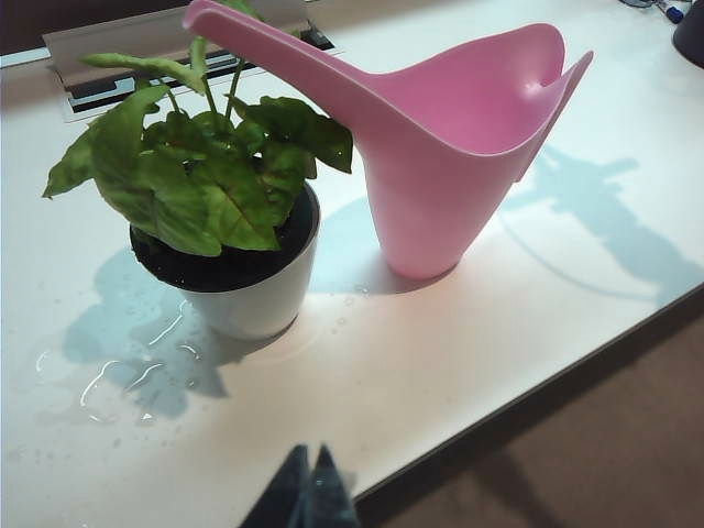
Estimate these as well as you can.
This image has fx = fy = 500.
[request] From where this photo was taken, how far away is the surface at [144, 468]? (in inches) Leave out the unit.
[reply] 15.6
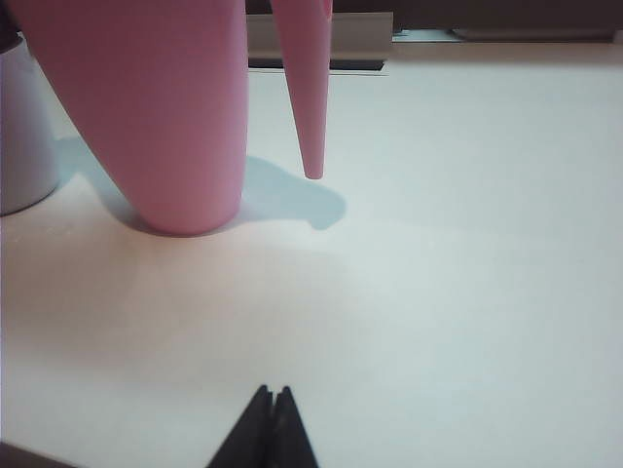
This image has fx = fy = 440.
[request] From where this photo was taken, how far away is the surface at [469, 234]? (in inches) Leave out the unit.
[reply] 12.9
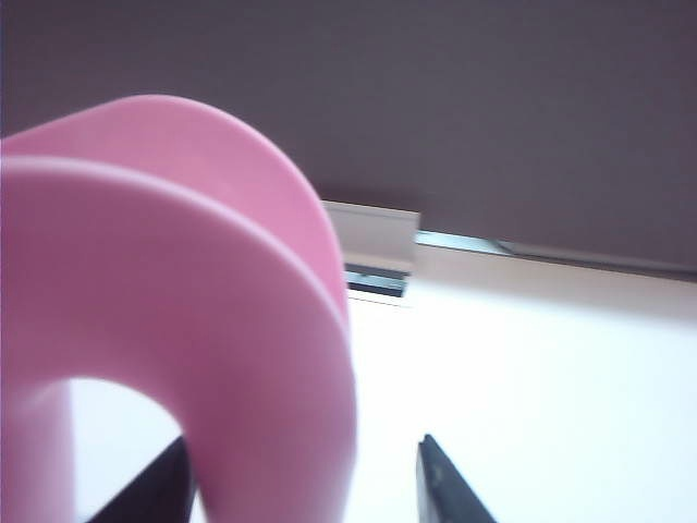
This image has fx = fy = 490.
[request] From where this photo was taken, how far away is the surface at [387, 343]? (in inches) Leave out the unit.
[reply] 16.2
